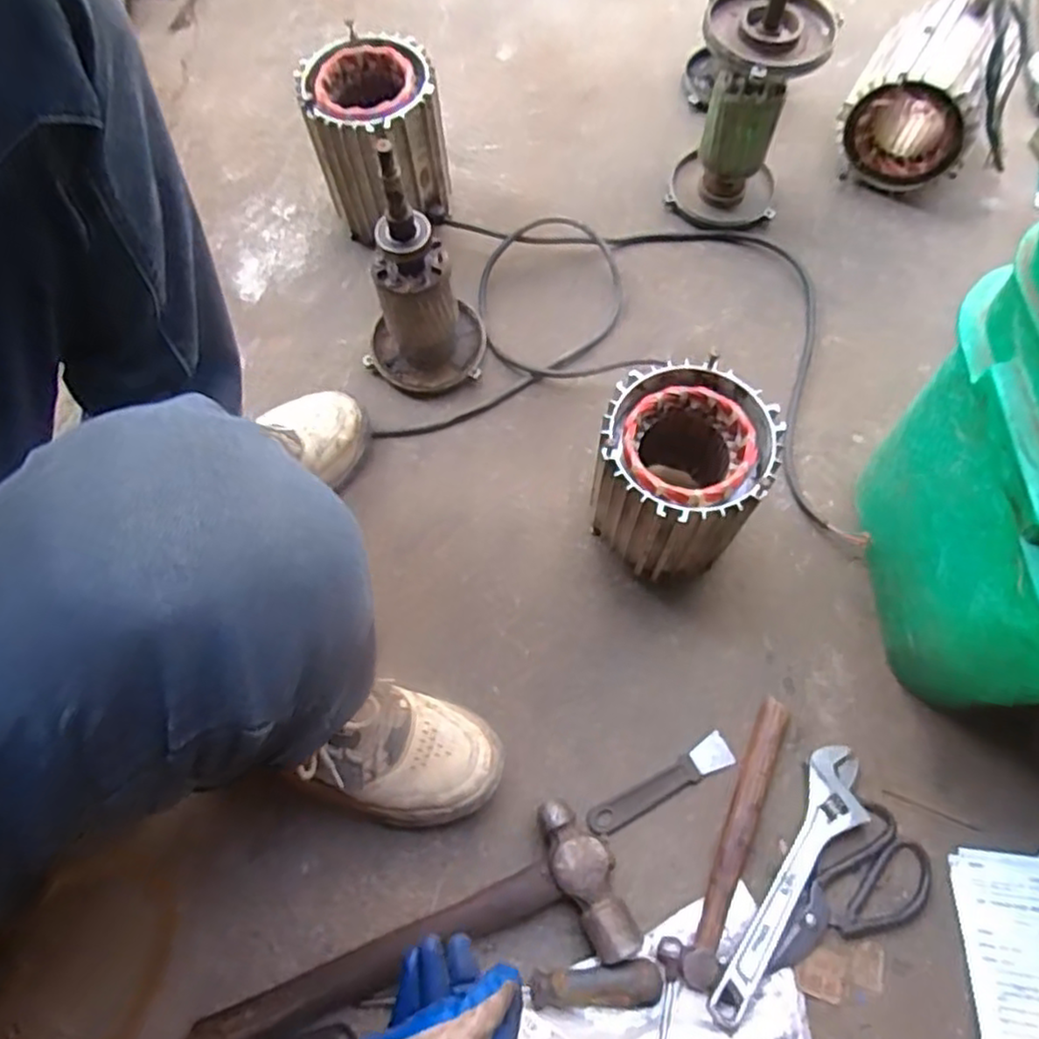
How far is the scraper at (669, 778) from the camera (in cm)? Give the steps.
Edges: (592, 832), (728, 745)
Real size across the view ≈ 14.7 cm
Size in the image = √((728 − 592)² + (832 − 745)²) = 161 px
Focal length ≈ 700 px
Depth = focal length × real size ÷ size in the image = 700 × 14.7 ÷ 161 = 63.9 cm
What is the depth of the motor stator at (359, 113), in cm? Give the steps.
Edges: (350, 21), (416, 210)
Real size across the view ≈ 23.4 cm
Size in the image = √((416 − 350)² + (210 − 21)²) = 200 px
Depth = focal length × real size ÷ size in the image = 700 × 23.4 ÷ 200 = 81.9 cm
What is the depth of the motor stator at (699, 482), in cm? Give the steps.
Edges: (686, 361), (686, 579)
Real size across the view ≈ 20.3 cm
Size in the image = 579 − 361 = 218 px
Depth = focal length × real size ÷ size in the image = 700 × 20.3 ÷ 218 = 65.2 cm
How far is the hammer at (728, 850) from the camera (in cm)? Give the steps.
Edges: (767, 696), (687, 987)
Real size across the view ≈ 26.2 cm
Size in the image = √((767 − 687)² + (987 − 696)²) = 302 px
Depth = focal length × real size ÷ size in the image = 700 × 26.2 ÷ 302 = 60.7 cm
